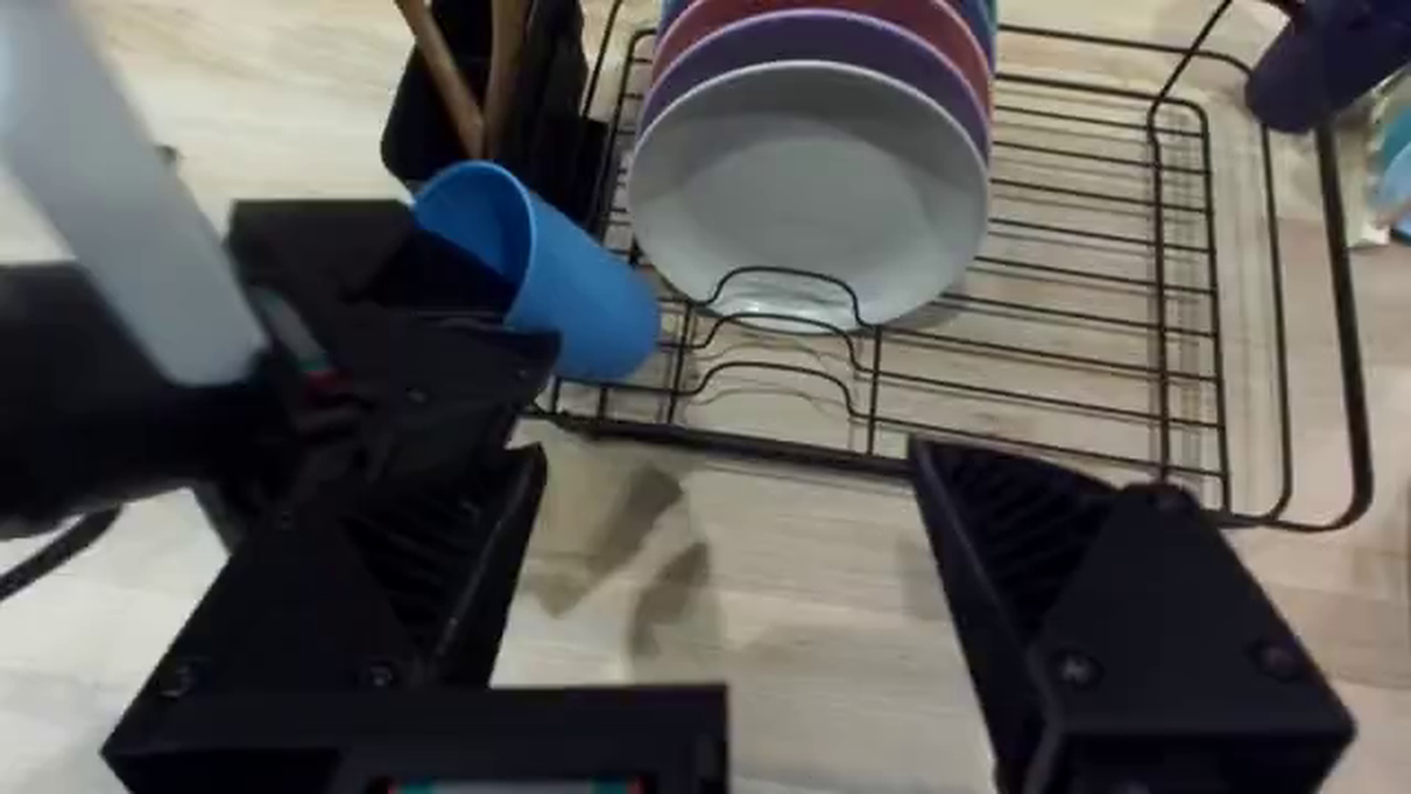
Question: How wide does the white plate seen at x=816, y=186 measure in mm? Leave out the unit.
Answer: 170

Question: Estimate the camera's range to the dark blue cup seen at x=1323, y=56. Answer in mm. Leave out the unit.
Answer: 456

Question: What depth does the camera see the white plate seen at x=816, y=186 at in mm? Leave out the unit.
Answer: 394

